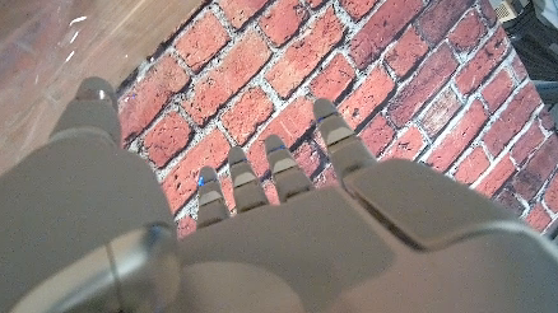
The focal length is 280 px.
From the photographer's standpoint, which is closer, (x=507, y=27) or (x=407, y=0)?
(x=407, y=0)

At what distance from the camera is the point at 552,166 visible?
77.1 centimetres

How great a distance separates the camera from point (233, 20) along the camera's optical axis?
471 mm

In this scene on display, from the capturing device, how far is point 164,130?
449mm

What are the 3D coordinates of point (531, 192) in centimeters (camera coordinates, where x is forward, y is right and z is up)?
(75.8, 54.3, -7.1)

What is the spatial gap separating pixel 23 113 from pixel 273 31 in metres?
0.393

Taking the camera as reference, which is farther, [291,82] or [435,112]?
[435,112]

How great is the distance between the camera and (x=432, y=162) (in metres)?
0.650

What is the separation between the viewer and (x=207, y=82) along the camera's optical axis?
18.35 inches

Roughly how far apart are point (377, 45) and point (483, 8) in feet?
0.817

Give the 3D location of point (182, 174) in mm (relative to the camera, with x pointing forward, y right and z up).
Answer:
(467, -167, -29)

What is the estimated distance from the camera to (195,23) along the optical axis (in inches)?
17.70

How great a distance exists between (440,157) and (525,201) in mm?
251

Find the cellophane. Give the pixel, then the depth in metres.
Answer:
[0, 9], 0.126 metres

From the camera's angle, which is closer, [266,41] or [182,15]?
[182,15]

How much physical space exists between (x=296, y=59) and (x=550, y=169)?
25.37 inches

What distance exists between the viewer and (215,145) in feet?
1.584

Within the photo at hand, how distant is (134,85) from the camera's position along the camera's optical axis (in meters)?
0.424
